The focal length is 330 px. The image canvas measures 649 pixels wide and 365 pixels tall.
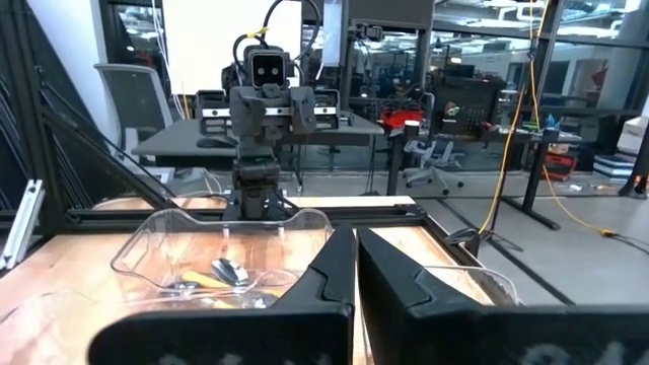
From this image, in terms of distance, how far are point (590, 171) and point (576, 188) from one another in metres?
0.922

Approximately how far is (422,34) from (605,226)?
8.252 ft

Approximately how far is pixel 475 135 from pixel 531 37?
2.010m

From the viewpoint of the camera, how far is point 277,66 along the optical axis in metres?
0.442

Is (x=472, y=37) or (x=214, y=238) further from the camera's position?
(x=472, y=37)

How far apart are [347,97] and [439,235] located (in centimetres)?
98.0

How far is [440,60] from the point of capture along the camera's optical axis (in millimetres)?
3586

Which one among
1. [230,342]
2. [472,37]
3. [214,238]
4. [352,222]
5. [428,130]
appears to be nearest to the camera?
[230,342]

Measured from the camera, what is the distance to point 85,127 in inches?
23.29

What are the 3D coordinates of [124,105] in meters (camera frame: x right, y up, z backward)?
(-1.293, 0.474, -2.027)

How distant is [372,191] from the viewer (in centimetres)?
325.7

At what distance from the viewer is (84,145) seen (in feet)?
1.839

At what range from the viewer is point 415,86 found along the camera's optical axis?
11.045 feet

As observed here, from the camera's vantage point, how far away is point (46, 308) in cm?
30.0

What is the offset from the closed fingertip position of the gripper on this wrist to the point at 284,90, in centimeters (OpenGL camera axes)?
(-7.5, 14.4, -34.2)

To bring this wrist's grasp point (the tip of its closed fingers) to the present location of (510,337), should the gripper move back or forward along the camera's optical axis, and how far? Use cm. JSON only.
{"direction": "back", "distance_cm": 7.4}

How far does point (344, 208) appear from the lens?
0.766 m

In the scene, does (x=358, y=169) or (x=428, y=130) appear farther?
(x=358, y=169)

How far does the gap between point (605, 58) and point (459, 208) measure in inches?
116.49

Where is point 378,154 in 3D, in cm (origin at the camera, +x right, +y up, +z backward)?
(53.5, 30.6, -369.6)

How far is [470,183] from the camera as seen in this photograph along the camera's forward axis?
11.627ft

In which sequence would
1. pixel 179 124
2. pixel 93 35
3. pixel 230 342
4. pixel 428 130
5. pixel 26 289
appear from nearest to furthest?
pixel 230 342 → pixel 26 289 → pixel 179 124 → pixel 428 130 → pixel 93 35

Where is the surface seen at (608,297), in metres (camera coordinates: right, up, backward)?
(1.644, -0.687, -1.919)

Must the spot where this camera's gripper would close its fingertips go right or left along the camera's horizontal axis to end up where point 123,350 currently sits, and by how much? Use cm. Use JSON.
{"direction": "left", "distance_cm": 3.3}

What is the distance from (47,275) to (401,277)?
62.1cm

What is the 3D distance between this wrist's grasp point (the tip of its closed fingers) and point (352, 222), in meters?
0.605

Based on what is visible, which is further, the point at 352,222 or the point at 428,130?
the point at 428,130
